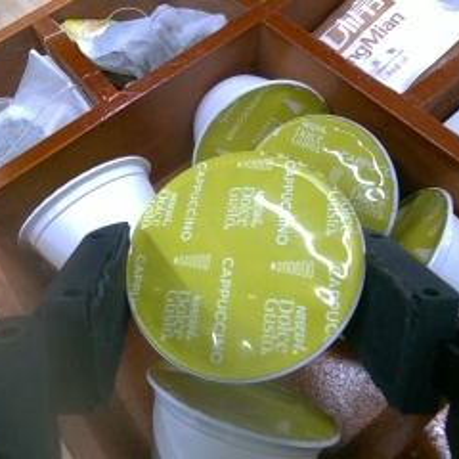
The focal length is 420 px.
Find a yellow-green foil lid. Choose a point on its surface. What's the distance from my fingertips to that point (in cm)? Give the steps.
Where the fingertips would meet: pixel (229, 253), depth ≈ 11.2 cm
Yellow-green foil lid: pixel (245, 268), depth ≈ 8.4 cm
Forward = object depth - fingertip depth = 8.4 - 11.2 = -2.8 cm
Right of the fingertips ≈ 0.1 cm
Down from the fingertips ≈ 0.1 cm
Straight-line distance = √(forward² + right² + down²) = √((-2.8)² + 0.1² + 0.1²) = 2.8 cm
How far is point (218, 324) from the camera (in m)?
0.08
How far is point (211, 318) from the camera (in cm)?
8.2
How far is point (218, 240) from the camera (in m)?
0.09
